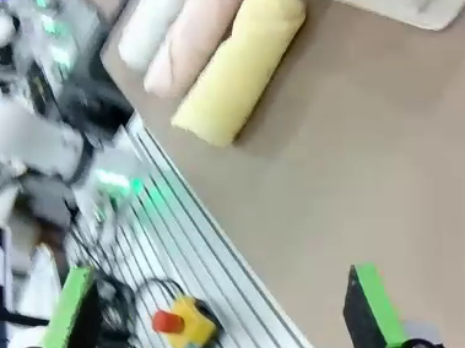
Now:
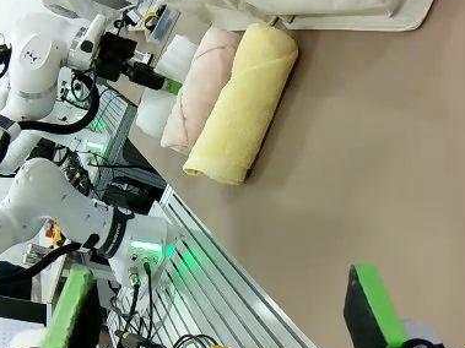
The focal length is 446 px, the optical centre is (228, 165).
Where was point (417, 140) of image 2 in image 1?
[425, 148]
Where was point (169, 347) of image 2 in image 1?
[133, 287]
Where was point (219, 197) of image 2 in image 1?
[201, 151]
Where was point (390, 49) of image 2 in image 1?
[408, 43]
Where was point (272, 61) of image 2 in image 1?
[279, 26]
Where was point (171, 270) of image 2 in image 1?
[137, 206]
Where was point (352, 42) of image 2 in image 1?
[366, 22]
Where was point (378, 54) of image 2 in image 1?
[394, 44]
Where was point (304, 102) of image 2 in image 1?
[306, 74]
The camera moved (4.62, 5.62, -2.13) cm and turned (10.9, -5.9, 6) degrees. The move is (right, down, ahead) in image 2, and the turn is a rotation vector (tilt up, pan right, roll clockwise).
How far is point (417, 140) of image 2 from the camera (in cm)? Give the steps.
Same point in image 1: (425, 148)
Lens distortion: too large to triangulate
Depth by eye ≈ 37.4 cm
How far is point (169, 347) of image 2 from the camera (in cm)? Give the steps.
Same point in image 1: (133, 287)
Lens distortion: too large to triangulate
Depth by eye ≈ 90.1 cm
